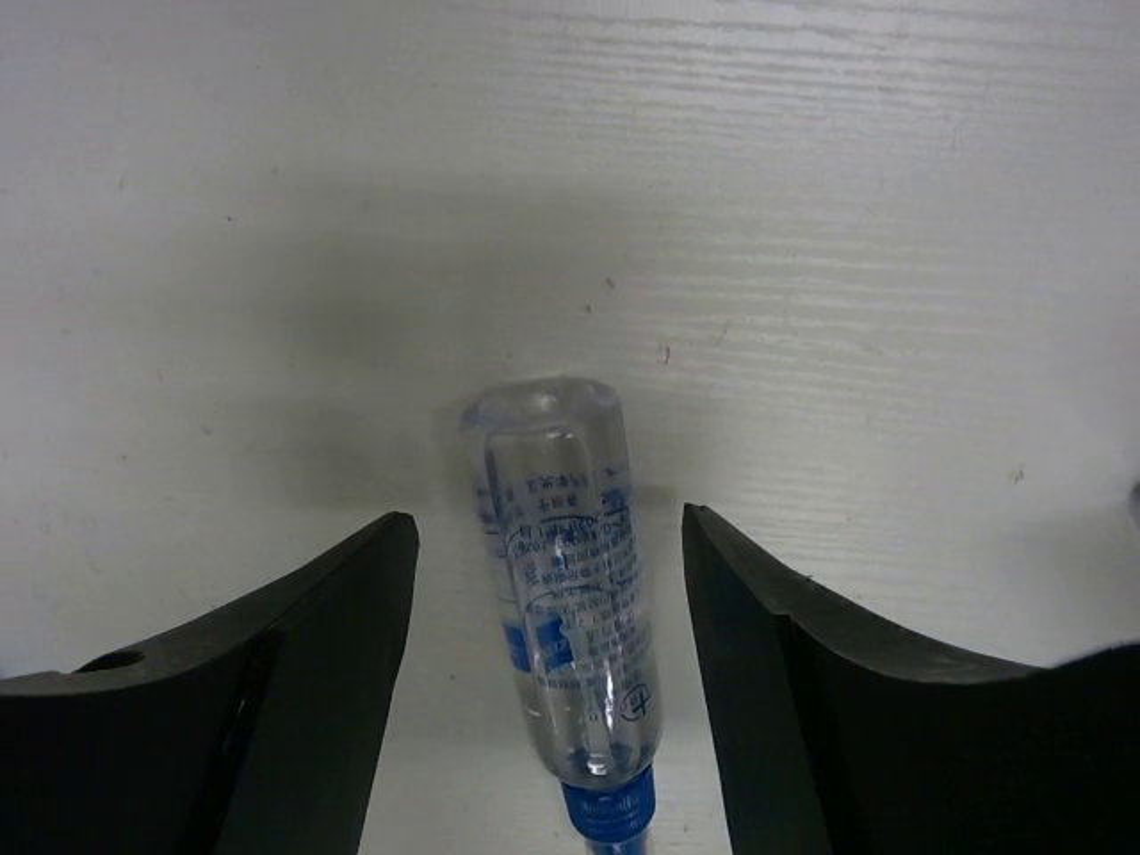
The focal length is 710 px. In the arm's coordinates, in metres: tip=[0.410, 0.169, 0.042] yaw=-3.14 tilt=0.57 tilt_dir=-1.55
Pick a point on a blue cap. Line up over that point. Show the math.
Blue cap: pixel (611, 818)
Where the gripper would land: (548, 523)
Gap right in the image ≈ 0.013 m
Gap up in the image ≈ -0.070 m
Image right, in the arm's axes = (cos(yaw), sin(yaw)) = (cos(-3.14), sin(-3.14)) = (-1.000, -0.002)
Image up, in the arm's axes = (-sin(yaw), cos(yaw)) = (0.002, -1.000)
Move = gap right × image right + gap up × image up = 0.013 × (-1.000, -0.002) + (-0.070) × (0.002, -1.000) = (-0.013, 0.070) m
New position = tip + move = (0.410, 0.169) + (-0.013, 0.070) = (0.397, 0.239) m
Distance to move = √((-0.013)² + 0.070²) = 0.071 m
Already lined up (within 0.02 m)? 0.071 ≥ 0.02, so no
